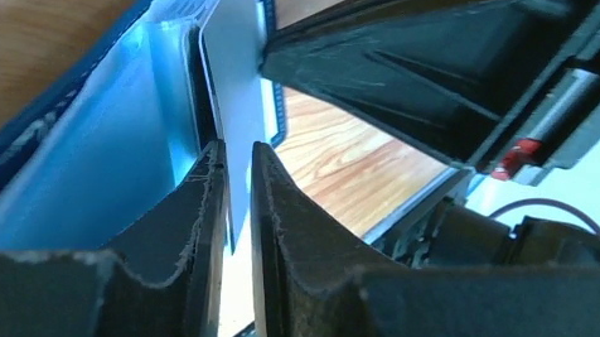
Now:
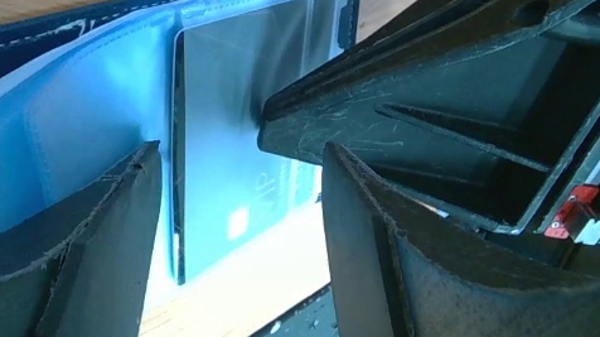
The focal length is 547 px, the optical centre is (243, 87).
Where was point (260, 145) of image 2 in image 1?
moved
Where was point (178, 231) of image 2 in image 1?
hidden
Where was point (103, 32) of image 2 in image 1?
moved
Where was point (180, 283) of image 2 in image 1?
out of view
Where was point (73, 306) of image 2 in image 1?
on the gripper
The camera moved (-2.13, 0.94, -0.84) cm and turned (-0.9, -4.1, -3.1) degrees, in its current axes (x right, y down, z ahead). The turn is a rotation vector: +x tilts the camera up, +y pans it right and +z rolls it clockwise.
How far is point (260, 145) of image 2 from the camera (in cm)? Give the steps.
Match in image 1: it moved, so can't triangulate
Estimated depth ≈ 16.4 cm
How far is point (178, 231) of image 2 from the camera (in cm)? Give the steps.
Match in image 1: hidden, so can't triangulate
Estimated depth ≈ 17.3 cm
